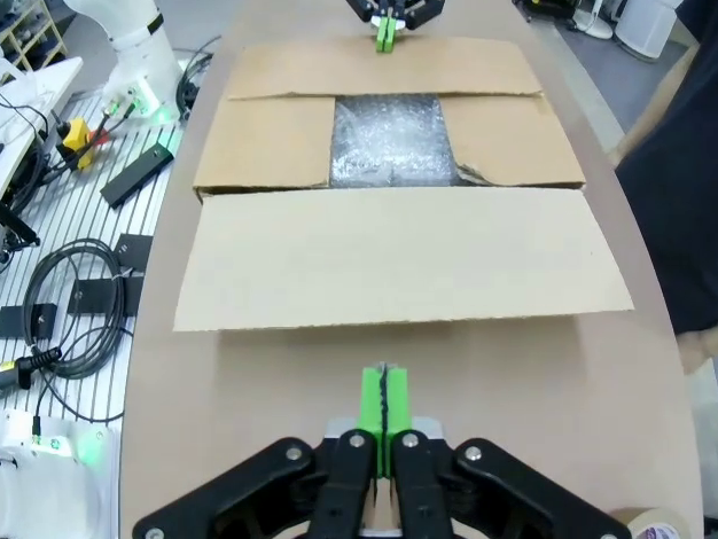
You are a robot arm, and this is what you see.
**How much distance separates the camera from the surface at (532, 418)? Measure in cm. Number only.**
33.7

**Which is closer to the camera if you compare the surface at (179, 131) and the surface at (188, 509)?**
surface at (188, 509)

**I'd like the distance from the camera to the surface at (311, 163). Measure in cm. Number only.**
35.0

